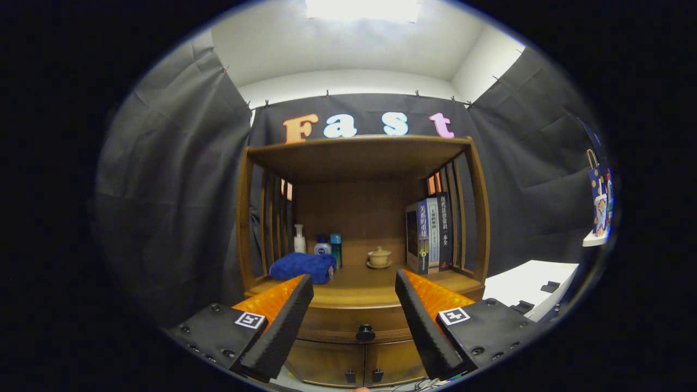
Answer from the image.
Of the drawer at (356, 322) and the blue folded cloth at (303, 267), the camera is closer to the drawer.
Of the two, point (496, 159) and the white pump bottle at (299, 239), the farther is point (496, 159).
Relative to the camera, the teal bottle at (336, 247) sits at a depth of 64 cm.
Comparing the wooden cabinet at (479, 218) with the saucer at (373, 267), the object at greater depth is the saucer.
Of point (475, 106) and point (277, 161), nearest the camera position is point (277, 161).
